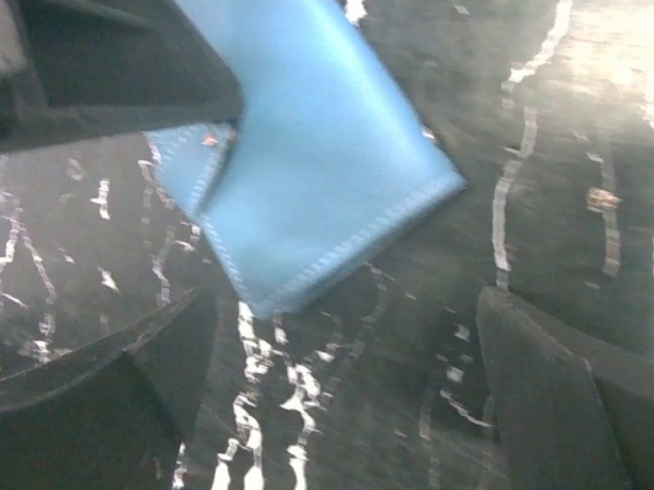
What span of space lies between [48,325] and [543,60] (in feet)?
0.765

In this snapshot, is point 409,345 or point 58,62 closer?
point 58,62

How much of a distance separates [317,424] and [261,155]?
0.313 ft

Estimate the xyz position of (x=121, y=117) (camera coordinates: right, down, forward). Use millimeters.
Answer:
(-41, -25, 108)

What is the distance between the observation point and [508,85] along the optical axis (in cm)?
14.0

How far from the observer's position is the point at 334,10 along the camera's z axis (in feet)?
0.474

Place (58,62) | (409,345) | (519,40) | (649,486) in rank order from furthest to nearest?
1. (409,345)
2. (519,40)
3. (58,62)
4. (649,486)

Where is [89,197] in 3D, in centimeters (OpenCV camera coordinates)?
(-9.7, -2.0, 22.4)

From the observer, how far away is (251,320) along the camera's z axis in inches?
7.65

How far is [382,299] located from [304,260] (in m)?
0.031

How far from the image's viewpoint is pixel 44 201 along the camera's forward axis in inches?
9.34

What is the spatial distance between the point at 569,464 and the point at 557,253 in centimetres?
6.8

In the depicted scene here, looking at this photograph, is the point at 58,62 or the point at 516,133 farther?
the point at 516,133

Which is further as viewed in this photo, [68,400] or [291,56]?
[291,56]

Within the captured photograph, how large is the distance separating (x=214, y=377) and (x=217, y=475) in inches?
1.66

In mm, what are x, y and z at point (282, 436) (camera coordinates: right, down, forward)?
(-16, 70, 197)

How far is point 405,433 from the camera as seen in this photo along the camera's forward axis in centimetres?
17.2

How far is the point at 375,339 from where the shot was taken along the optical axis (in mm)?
172

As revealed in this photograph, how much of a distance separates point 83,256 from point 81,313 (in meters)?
0.026

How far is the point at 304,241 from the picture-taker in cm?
15.2

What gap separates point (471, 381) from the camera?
6.26 inches

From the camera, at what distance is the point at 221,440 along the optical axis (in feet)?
0.694

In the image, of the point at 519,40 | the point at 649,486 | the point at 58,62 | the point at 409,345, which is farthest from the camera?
the point at 409,345
